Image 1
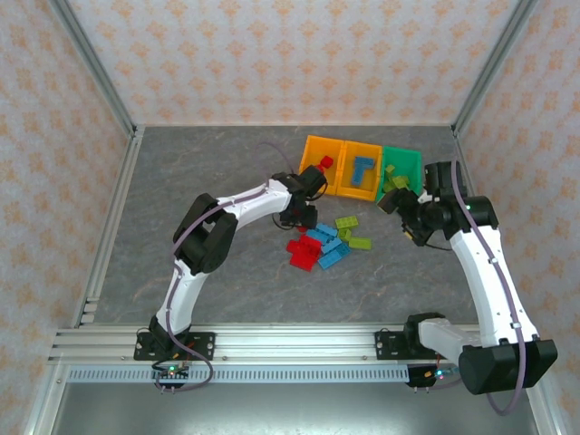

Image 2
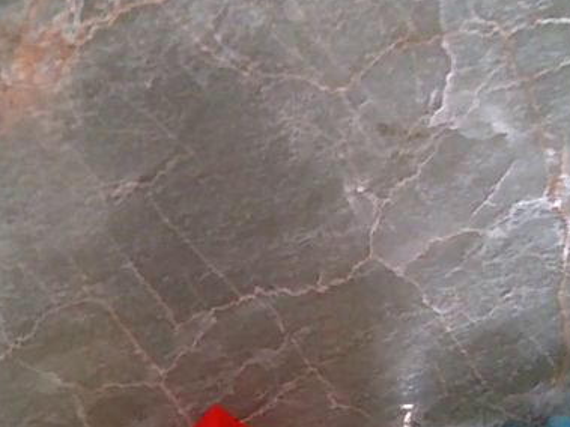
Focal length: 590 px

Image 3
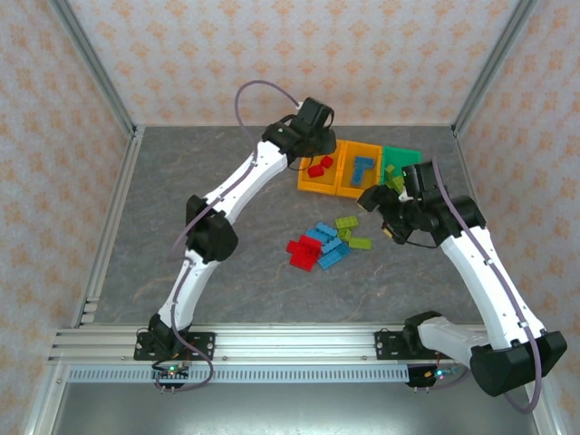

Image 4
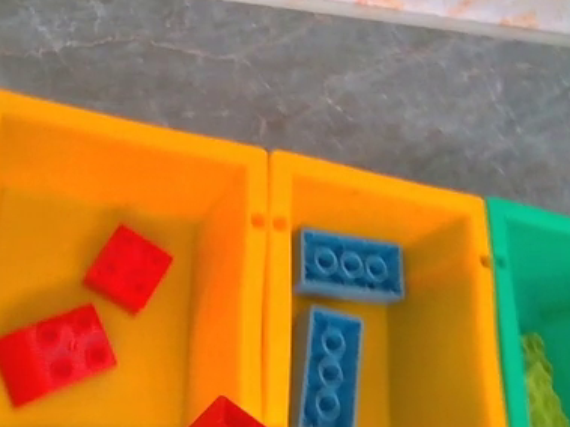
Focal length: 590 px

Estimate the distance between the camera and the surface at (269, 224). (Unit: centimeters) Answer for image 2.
9.4

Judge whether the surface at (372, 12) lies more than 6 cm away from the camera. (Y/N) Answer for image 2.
Y

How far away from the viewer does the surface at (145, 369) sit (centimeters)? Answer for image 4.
28.1

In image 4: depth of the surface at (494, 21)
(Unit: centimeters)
52.0

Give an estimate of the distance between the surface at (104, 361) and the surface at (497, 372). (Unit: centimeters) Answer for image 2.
6.8

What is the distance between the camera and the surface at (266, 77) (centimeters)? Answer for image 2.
9.1

